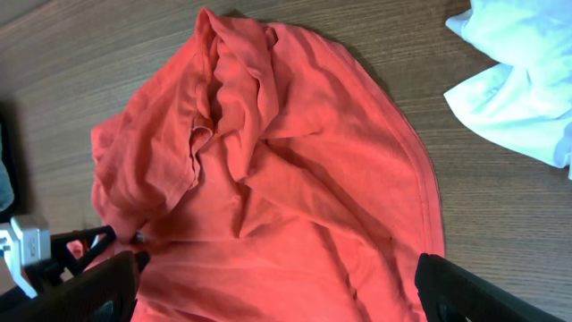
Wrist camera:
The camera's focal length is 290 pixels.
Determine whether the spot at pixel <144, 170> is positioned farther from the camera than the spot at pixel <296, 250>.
Yep
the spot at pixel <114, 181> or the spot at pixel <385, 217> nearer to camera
The spot at pixel <385, 217>
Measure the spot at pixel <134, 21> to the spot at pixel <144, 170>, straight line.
7.2 inches
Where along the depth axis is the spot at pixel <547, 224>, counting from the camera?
8.8 inches
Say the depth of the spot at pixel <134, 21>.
13.9 inches
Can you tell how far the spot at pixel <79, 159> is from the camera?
16.8 inches
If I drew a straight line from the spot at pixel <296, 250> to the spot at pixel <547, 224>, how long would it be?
8.3 inches
